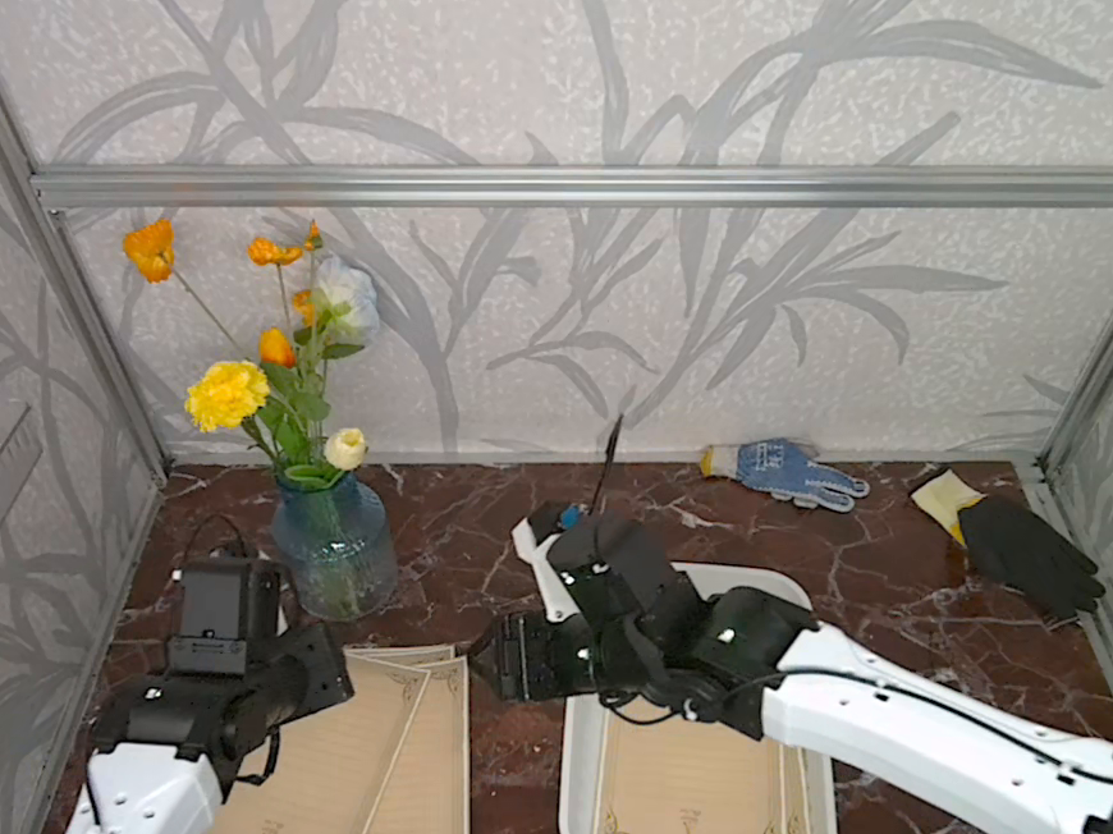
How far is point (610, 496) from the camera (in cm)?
119.7
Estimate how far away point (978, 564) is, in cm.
111.2
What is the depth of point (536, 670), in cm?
68.2
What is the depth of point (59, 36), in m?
0.861
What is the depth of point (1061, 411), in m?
1.206
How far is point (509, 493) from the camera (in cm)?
120.4
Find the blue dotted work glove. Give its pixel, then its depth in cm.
(769, 466), 120.3 cm
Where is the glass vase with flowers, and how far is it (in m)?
(338, 551), 1.000 m
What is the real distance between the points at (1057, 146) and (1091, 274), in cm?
17.9
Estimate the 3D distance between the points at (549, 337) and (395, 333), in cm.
18.4
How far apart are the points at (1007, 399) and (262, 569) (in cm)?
98.7
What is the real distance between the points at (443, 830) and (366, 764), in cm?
11.0
